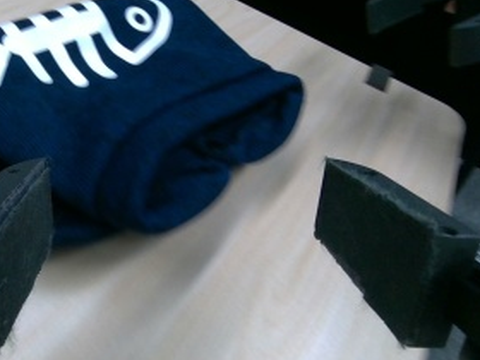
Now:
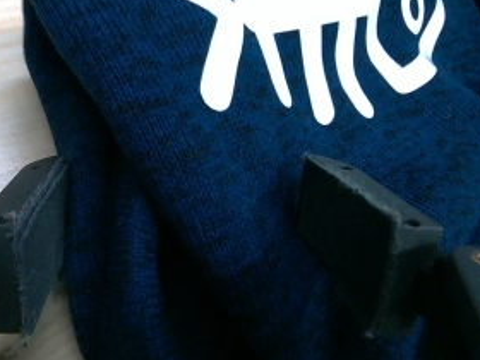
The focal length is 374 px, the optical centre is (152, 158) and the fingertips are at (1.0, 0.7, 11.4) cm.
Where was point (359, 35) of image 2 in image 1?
[97, 42]
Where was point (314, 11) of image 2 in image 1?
[56, 37]
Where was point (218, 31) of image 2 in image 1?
out of view
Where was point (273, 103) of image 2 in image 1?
[36, 82]
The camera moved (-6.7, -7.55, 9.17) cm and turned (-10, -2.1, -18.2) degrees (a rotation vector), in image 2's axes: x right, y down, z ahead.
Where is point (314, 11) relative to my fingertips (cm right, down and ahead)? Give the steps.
Same point in image 1: (56, 37)
Lens distortion: small
Corrected for the turn = (56, 37) rotated by (10, 2.1, 18.2) degrees = (119, -63)
Disparity in x = 119 - 314 = -195 px
Pixels from centre = 119 - 152 = -33 px
Depth = (focal length * move right - pixels from centre * move ahead) / disparity = (374 * (-6.7) - (-33) * 9.17) / (-195) = (-2505.8 - (-302.61)) / (-195) = -2203.19 / (-195) = 11.3 cm
Right of the camera = (x - centre x) * depth / focal length = (314 - 152) * 11.3 / 374 = 4.9 cm
Down from the camera = (y - centre y) * depth / focal length = (11 - 158) * 11.3 / 374 = -4.4 cm
Offset = (right, down, depth) - fingertips = (4.9, -4.4, 11.3) - (1.0, 0.7, 11.4) = (3.9, -5.1, -0.1) cm
Is that point where the fingertips would close? no
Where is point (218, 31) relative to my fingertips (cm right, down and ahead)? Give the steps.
Same point in image 1: out of view, so can't triangulate
Depth by eye ~ 9.7 cm
Right of the camera = (x - centre x) * depth / focal length = (218 - 152) * 9.7 / 374 = 1.7 cm
Down from the camera = (y - centre y) * depth / focal length = (31 - 158) * 9.7 / 374 = -3.3 cm
Offset = (right, down, depth) - fingertips = (1.7, -3.3, 9.7) - (1.0, 0.7, 11.4) = (0.7, -4.0, -1.7) cm
Is that point where the fingertips would close? no
